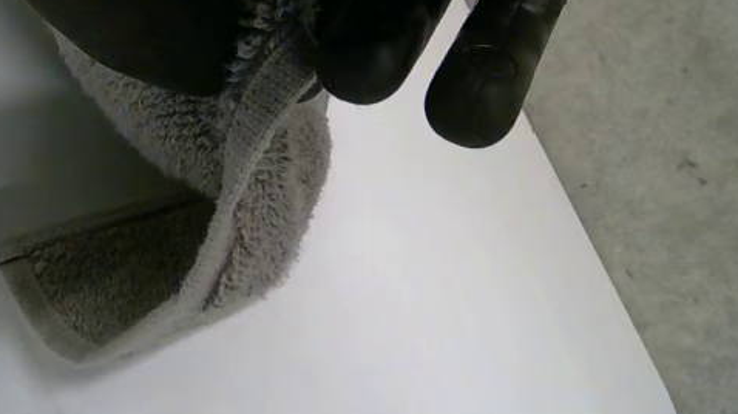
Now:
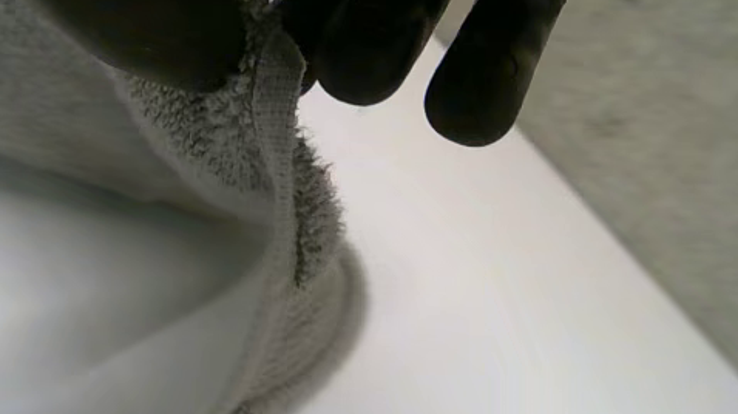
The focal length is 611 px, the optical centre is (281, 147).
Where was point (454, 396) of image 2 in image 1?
[342, 212]
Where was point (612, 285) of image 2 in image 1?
[510, 147]
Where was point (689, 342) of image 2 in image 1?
[563, 213]
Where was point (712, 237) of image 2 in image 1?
[612, 119]
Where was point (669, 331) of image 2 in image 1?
[549, 200]
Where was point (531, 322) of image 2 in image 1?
[431, 161]
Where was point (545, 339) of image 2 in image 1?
[441, 180]
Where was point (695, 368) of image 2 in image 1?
[563, 236]
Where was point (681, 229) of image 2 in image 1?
[586, 107]
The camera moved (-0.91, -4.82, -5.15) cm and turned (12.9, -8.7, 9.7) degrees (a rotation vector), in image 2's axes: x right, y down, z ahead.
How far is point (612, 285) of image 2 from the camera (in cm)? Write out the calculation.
In image 1: (510, 147)
Lens distortion: small
With the camera's turn undone = (510, 147) rotated by (-12.9, 8.7, -9.7) degrees = (637, 240)
Shift in y = 240 - 285 = -45 px
Pixels from centre = 240 - 147 = 93 px
Depth = (focal length * move down - pixels from centre * move ahead) / shift = (611 * (-4.82) - 93 * (-5.15)) / (-45) = (-2945.02 - (-478.95)) / (-45) = -2466.07 / (-45) = 54.8 cm
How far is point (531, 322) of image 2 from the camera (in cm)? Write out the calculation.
In image 1: (431, 161)
Lens distortion: small
With the camera's turn undone = (431, 161) rotated by (-12.9, 8.7, -9.7) degrees = (552, 269)
Shift in y = 269 - 322 = -53 px
Pixels from centre = 269 - 147 = 122 px
Depth = (focal length * move down - pixels from centre * move ahead) / shift = (611 * (-4.82) - 122 * (-5.15)) / (-53) = (-2945.02 - (-628.3)) / (-53) = -2316.72 / (-53) = 43.7 cm
